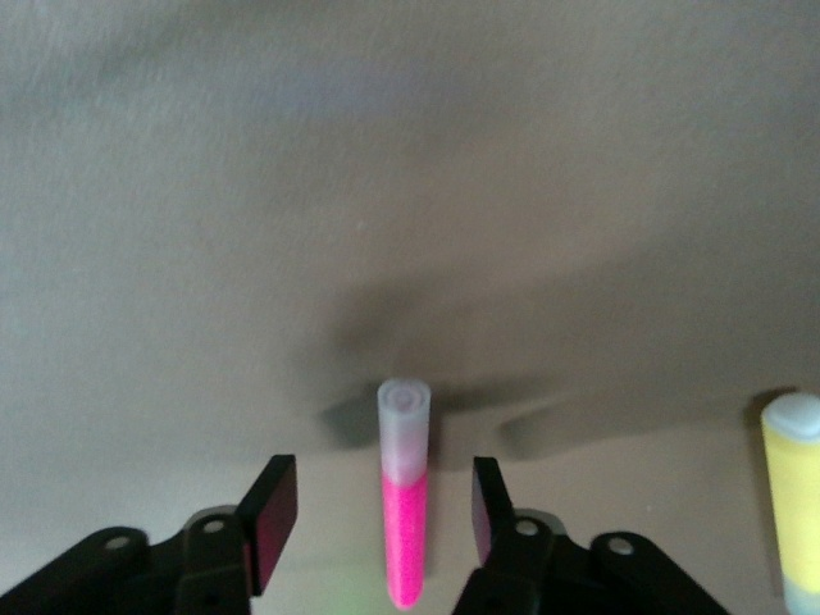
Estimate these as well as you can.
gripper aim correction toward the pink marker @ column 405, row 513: 0.008 m right, 0.008 m down
